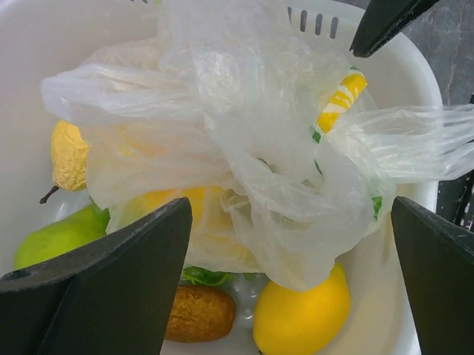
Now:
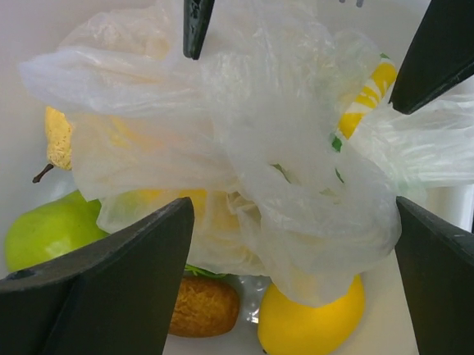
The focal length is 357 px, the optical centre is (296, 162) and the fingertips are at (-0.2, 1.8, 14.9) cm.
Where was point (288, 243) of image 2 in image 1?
[272, 223]
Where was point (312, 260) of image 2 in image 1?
[295, 242]
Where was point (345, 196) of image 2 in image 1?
[323, 185]
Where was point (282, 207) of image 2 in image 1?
[266, 191]
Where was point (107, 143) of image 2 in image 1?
[117, 154]
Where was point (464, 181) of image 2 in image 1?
[423, 179]
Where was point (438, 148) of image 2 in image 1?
[400, 150]
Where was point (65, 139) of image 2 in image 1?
[70, 162]
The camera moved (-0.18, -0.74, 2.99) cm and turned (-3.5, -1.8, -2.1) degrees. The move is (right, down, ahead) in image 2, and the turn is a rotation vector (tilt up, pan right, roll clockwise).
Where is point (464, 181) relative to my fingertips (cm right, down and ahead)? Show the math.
Same point in image 1: (423, 179)
Lens distortion: small
Corrected for the turn = (423, 179) rotated by (3.5, 1.8, 2.1) degrees = (435, 162)
Shift in x = 435 − 464 = -29 px
Pixels from centre = 435 − 296 = 139 px
Depth = (focal length × move right − pixels from centre × move ahead) ÷ shift = (357 × (-0.18) − 139 × 2.99) ÷ (-29) = (-64.26 − 415.61) ÷ (-29) = -479.87 ÷ (-29) = 16.5 cm
Right of the camera = (x − centre x) × depth ÷ focal length = (464 − 296) × 16.5 ÷ 357 = 7.8 cm
Down from the camera = (y − centre y) × depth ÷ focal length = (181 − 162) × 16.5 ÷ 357 = 0.9 cm
Offset = (right, down, depth) − fingertips = (7.8, 0.9, 16.5) − (-0.2, 1.8, 14.9) = (8.0, -0.9, 1.6) cm
Between the fingers? no
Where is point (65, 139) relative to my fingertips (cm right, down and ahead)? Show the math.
Same point in image 1: (70, 162)
Lens distortion: small
Corrected for the turn = (70, 162) rotated by (3.5, 1.8, 2.1) degrees = (85, 132)
Shift in x = 85 − 65 = 20 px
Pixels from centre = 85 − 296 = -211 px
Depth = (focal length × move right − pixels from centre × move ahead) ÷ shift = (357 × (-0.18) − (-211) × 2.99) ÷ 20 = (-64.26 − (-630.89)) ÷ 20 = 566.63 ÷ 20 = 28.3 cm
Right of the camera ≈ -18.5 cm
Down from the camera ≈ -1.8 cm
Offset = (right, down, depth) − fingertips = (-18.5, -1.8, 28.3) − (-0.2, 1.8, 14.9) = (-18.3, -3.6, 13.4) cm
Between the fingers? no
